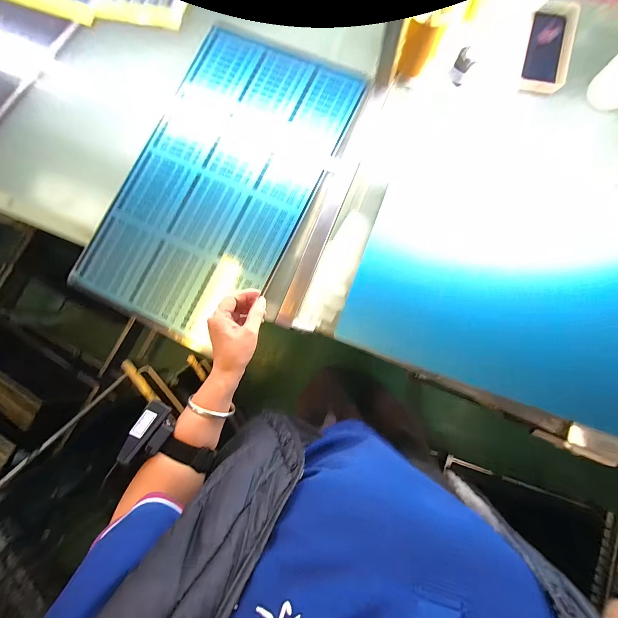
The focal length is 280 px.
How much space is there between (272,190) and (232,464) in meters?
0.450

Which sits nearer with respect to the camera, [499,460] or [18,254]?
[499,460]

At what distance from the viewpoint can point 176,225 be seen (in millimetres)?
518

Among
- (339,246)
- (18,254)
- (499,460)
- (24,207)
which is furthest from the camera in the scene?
(18,254)

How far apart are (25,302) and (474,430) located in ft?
6.272

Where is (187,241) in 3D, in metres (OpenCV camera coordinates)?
(-0.223, -0.123, 0.512)

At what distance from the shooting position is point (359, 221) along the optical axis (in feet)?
1.647

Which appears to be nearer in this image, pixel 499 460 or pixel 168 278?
pixel 168 278

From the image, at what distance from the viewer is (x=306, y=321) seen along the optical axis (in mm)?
493

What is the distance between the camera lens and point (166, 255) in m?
0.516

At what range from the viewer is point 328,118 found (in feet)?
1.756

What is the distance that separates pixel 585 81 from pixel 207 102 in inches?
27.61

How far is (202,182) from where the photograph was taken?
0.530 metres

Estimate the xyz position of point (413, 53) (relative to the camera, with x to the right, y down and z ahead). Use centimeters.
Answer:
(17.4, -42.8, 46.9)

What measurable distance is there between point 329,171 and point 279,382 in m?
0.973

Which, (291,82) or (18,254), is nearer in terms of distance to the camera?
(291,82)

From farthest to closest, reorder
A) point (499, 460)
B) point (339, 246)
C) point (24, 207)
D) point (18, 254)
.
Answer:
point (18, 254), point (499, 460), point (24, 207), point (339, 246)

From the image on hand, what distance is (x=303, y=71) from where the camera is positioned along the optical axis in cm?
54.2

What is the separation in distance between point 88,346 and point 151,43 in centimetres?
144.2

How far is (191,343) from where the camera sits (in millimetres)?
505

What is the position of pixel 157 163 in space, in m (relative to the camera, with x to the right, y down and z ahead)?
(-0.291, -0.279, 0.537)

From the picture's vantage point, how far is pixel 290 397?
4.243 feet

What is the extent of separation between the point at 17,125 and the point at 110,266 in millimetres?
398
